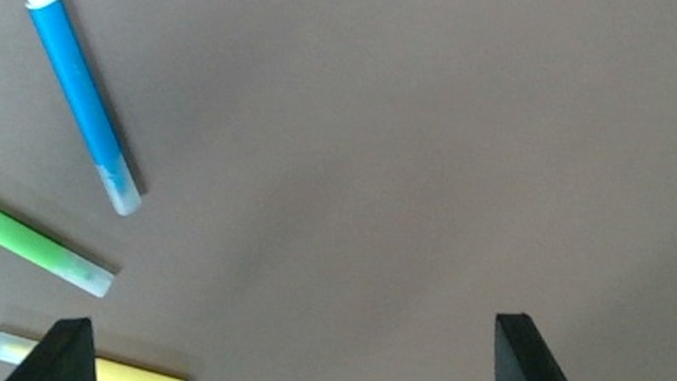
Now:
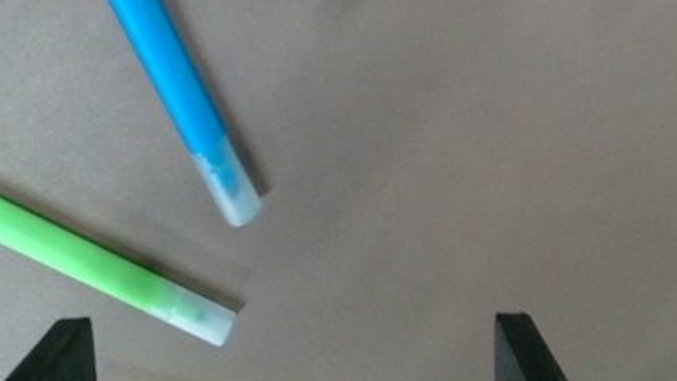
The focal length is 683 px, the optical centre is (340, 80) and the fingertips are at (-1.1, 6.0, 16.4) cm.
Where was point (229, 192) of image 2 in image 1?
[119, 192]
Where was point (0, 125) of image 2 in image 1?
out of view
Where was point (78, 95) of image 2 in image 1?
[17, 117]
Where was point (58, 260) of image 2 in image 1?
out of view
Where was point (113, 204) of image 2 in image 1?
[32, 192]
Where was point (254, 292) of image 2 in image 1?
[129, 260]
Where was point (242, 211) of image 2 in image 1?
[127, 205]
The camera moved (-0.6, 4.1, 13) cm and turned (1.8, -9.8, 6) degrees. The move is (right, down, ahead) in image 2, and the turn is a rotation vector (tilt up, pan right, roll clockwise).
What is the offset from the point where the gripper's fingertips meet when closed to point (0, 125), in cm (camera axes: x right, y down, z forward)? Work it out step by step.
In image 1: out of view, so can't triangulate
Depth by eye ≈ 25.8 cm
Right of the camera = (x − centre x) × depth ÷ focal length = (0 − 340) × 25.8 ÷ 683 = -12.8 cm
Down from the camera = (y − centre y) × depth ÷ focal length = (125 − 80) × 25.8 ÷ 683 = 1.7 cm
Offset = (right, down, depth) − fingertips = (-12.8, 1.7, 25.8) − (-1.1, 6.0, 16.4) = (-11.7, -4.3, 9.4) cm
Between the fingers? no
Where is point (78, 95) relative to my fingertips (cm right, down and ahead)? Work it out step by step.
In image 1: (17, 117)
Lens distortion: small
Corrected for the turn = (17, 117) rotated by (-1.8, 9.8, -6) degrees = (156, 161)
Shift in x = 156 − 78 = 78 px
Pixels from centre = 156 − 340 = -184 px
Depth = (focal length × move right − pixels from centre × move ahead) ÷ shift = (683 × (-0.6) − (-184) × 13) ÷ 78 = (-409.8 − (-2392)) ÷ 78 = 1982.2 ÷ 78 = 25.4 cm
Right of the camera = (x − centre x) × depth ÷ focal length = (78 − 340) × 25.4 ÷ 683 = -9.7 cm
Down from the camera = (y − centre y) × depth ÷ focal length = (95 − 80) × 25.4 ÷ 683 = 0.6 cm
Offset = (right, down, depth) − fingertips = (-9.7, 0.6, 25.4) − (-1.1, 6.0, 16.4) = (-8.6, -5.4, 9.0) cm
Between the fingers? no
